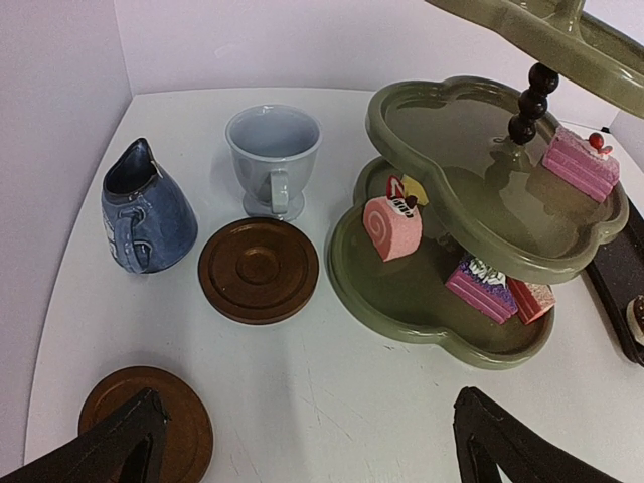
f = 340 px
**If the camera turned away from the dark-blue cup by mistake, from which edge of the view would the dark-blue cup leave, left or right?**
left

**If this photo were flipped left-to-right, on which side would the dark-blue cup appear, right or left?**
right

